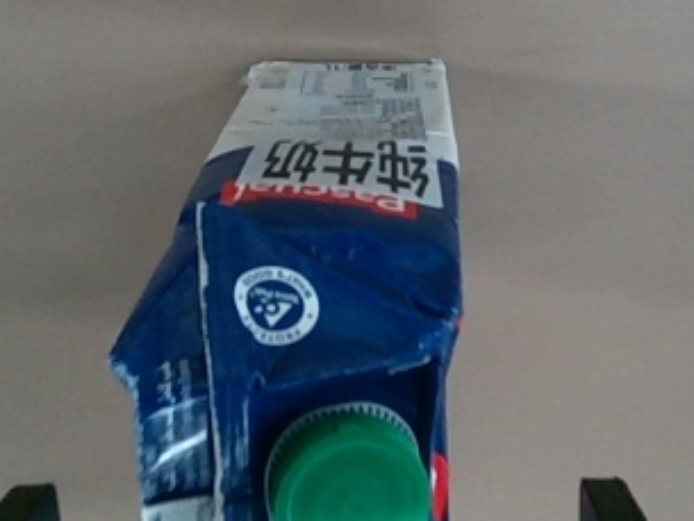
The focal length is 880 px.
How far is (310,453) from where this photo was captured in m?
0.168

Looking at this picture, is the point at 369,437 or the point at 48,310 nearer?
the point at 369,437

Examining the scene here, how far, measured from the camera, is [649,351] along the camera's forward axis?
38.4 centimetres

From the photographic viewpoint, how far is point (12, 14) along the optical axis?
1.095ft

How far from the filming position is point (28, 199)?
36.8cm

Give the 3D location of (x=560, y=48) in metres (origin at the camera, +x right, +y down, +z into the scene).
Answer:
(0.082, -0.081, 0.328)

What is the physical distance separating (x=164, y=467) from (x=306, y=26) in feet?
0.670

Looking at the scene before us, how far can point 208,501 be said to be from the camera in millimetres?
174

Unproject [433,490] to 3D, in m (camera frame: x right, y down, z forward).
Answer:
(0.018, 0.047, 0.188)

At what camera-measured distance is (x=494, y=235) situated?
1.193ft

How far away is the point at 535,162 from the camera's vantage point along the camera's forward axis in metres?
0.348

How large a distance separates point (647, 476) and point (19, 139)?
31.4cm

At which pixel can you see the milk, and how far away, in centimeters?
[324, 310], 17.7 centimeters

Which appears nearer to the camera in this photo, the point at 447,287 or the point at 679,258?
the point at 447,287

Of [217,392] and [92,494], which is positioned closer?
[217,392]

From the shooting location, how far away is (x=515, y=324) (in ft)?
1.250

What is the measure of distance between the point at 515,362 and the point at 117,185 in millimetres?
186

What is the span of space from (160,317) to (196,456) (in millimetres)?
27
